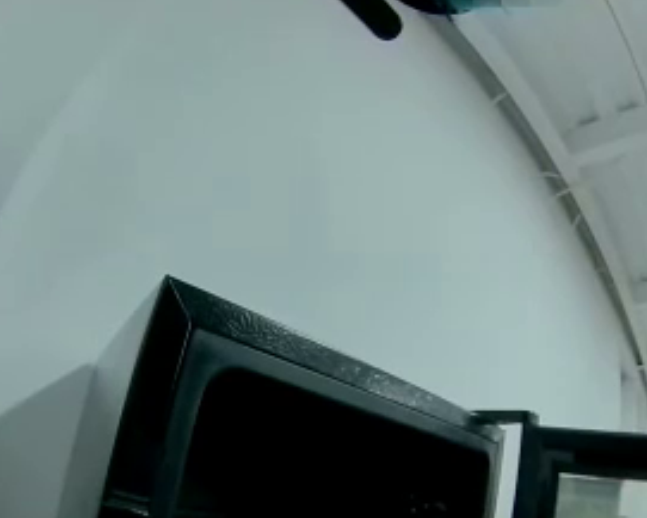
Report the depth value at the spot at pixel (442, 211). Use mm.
Approximately 1105 millimetres.

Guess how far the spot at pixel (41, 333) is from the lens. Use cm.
Approximately 36.5 centimetres.

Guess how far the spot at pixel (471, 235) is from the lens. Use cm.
Approximately 120.0 centimetres.

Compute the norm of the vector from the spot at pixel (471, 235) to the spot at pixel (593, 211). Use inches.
Approximately 76.1 inches.

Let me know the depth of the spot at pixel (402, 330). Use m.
Approximately 0.848 metres.

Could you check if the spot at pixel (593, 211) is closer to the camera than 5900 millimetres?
Yes.

